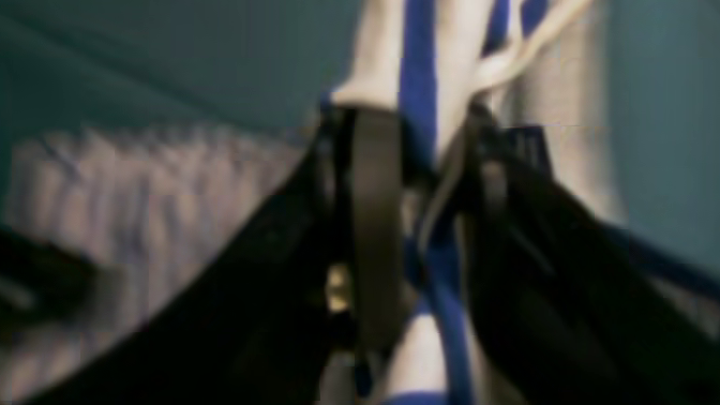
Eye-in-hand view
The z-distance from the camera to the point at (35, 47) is 16 in.
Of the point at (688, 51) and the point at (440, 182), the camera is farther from the point at (688, 51).
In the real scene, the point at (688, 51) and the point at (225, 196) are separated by 9 in, point to point.
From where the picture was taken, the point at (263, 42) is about 12 in away.
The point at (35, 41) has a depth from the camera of 16 in.
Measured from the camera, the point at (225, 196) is 12 in away.
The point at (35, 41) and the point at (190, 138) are 6 in apart.
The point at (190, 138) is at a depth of 13 in.
